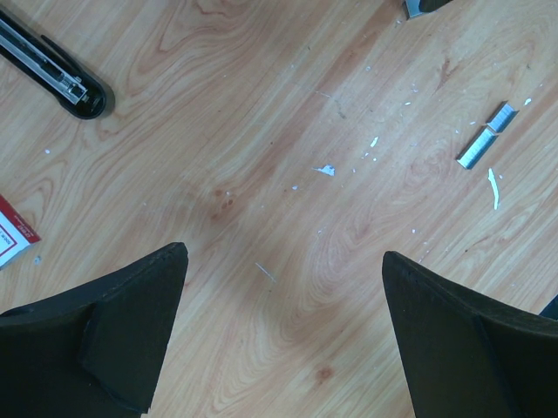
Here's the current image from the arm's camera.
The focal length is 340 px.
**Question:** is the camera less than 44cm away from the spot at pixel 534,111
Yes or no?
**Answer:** Yes.

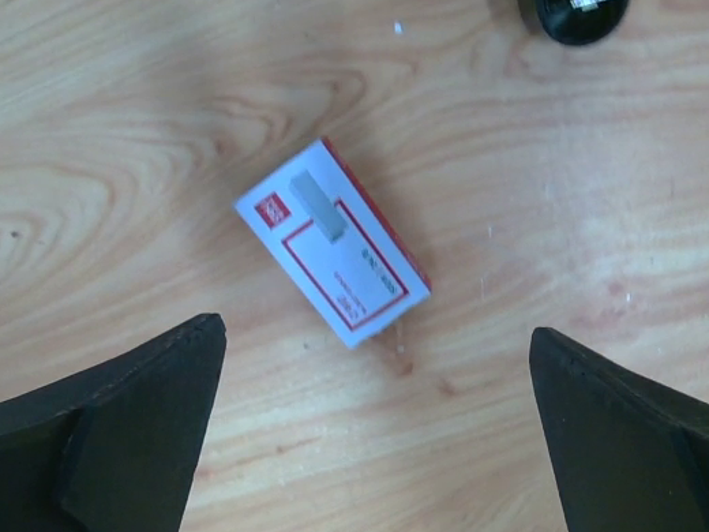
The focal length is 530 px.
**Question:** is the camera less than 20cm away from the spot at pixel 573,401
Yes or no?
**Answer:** Yes.

